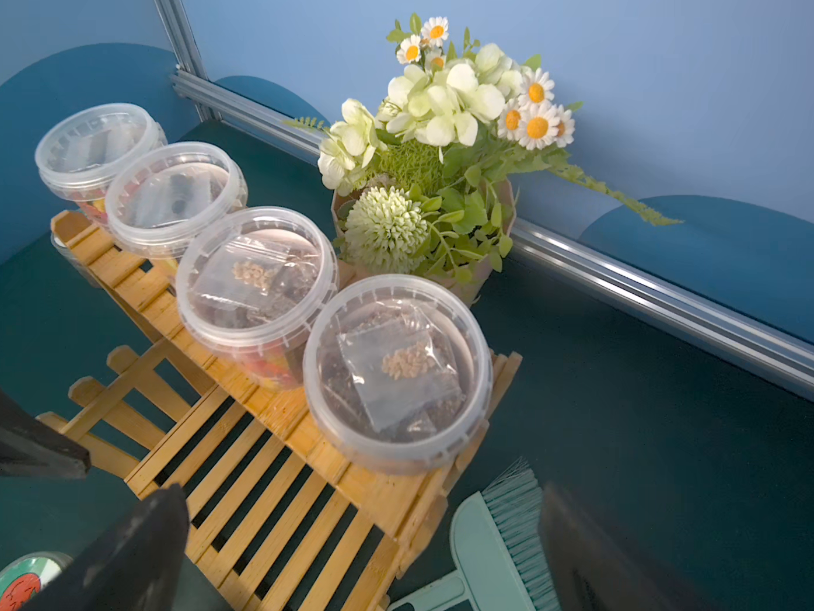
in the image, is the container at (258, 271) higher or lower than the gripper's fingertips higher
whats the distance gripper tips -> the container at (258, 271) 10.9 centimeters
